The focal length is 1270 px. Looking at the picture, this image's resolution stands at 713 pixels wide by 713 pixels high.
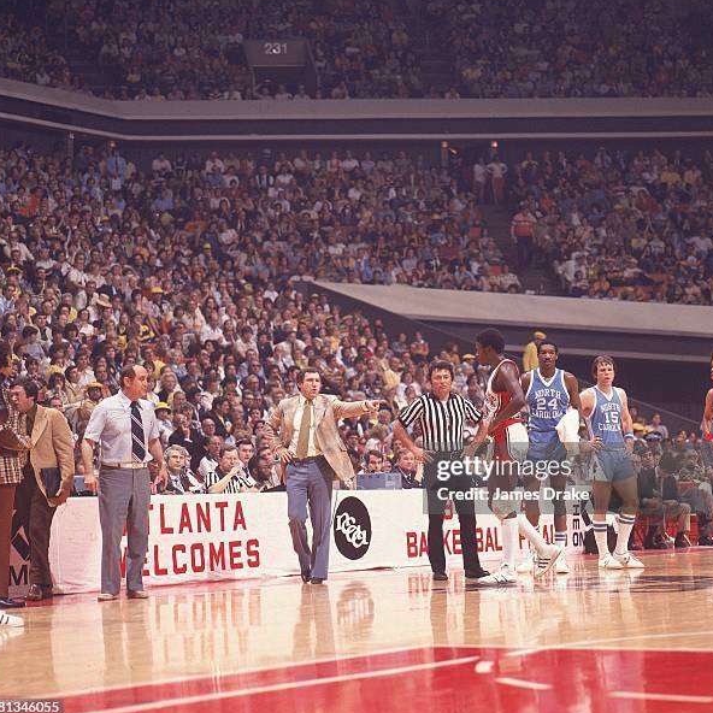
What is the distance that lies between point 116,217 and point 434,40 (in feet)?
41.3

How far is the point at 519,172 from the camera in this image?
34.0 meters

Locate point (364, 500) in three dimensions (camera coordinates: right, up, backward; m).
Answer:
(0.09, -1.74, -15.45)

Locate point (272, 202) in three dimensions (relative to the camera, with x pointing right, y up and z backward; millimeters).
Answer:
(-1994, 3658, -30356)

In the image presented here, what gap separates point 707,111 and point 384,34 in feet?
29.5

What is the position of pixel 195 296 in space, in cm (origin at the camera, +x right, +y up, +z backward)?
(-288, 107, -2280)

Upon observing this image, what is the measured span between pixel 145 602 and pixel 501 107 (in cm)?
2536

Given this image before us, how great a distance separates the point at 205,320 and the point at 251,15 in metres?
14.5

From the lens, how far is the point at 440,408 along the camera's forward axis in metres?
12.2

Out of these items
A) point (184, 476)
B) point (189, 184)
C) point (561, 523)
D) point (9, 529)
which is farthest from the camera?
point (189, 184)

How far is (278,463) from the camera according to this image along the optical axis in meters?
15.9

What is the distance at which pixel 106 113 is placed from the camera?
31.7 m

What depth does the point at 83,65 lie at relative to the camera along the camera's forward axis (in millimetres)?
32680

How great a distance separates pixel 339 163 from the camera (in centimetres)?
3281

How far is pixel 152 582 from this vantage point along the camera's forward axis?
13463 mm

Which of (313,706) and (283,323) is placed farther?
(283,323)

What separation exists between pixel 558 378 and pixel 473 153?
23.0m

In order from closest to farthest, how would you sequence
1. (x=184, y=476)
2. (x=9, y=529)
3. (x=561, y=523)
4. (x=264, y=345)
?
(x=9, y=529) → (x=561, y=523) → (x=184, y=476) → (x=264, y=345)

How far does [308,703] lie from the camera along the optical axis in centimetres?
552

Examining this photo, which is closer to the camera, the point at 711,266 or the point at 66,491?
the point at 66,491

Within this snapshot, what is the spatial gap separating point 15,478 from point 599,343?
70.5 feet

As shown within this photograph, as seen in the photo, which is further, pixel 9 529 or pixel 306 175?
pixel 306 175

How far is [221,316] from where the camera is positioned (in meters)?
23.2
